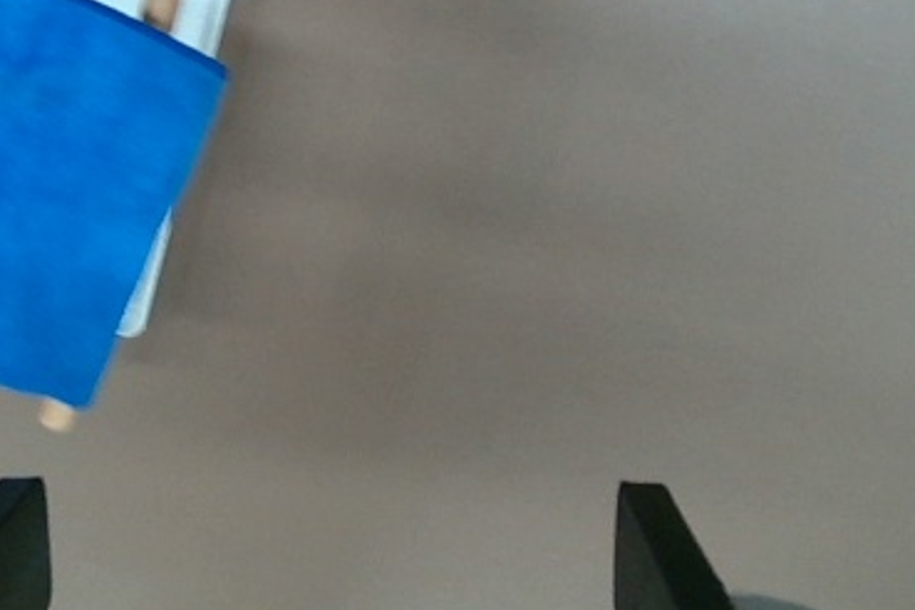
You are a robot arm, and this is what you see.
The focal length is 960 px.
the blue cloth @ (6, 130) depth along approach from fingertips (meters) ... 0.183
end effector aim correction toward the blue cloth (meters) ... left: 0.127, then up: 0.063
